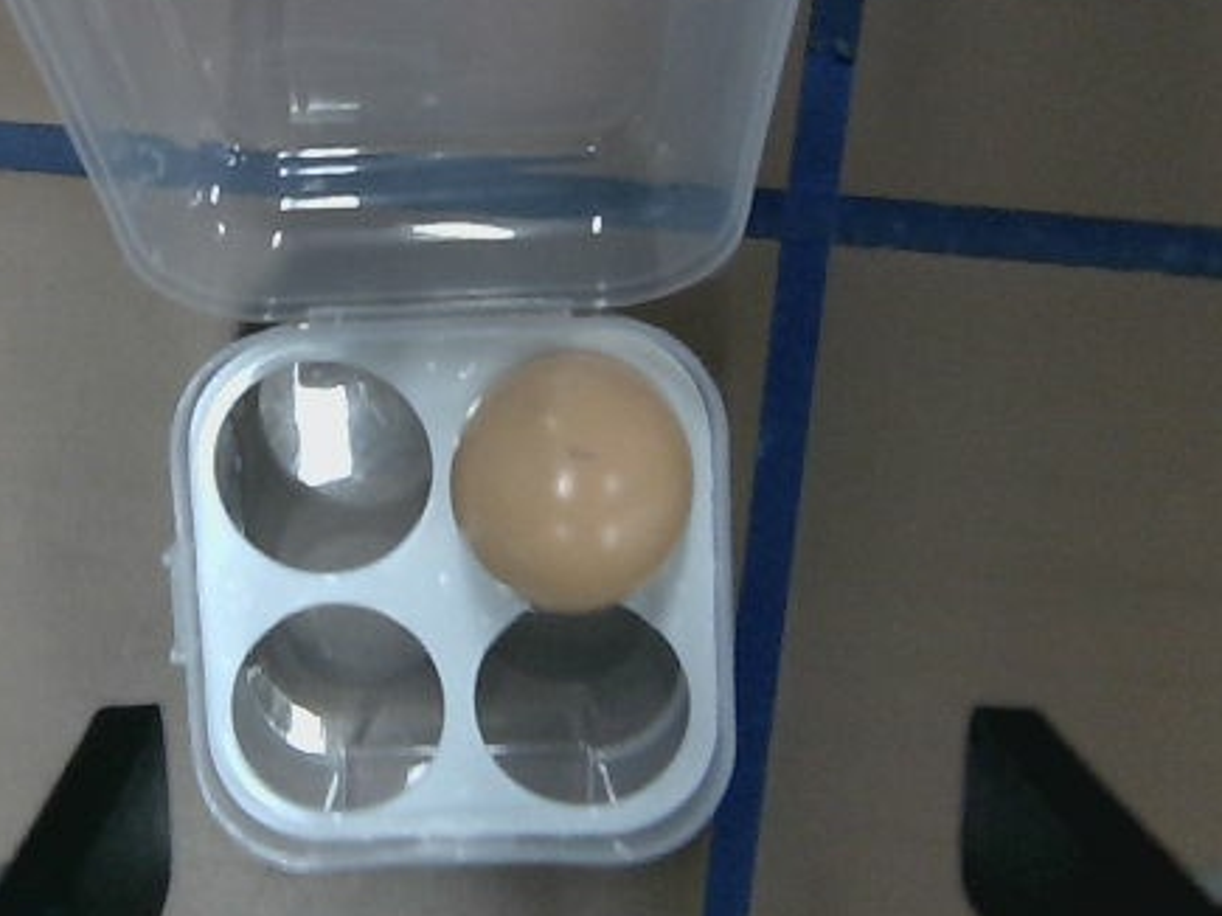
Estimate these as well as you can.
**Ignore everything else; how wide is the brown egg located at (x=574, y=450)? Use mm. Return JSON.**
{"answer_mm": 40}

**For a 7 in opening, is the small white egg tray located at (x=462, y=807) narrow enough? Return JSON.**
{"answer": true}

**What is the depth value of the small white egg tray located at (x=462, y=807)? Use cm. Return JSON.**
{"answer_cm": 24.9}

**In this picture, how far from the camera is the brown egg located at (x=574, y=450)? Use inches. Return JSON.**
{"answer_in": 8.4}

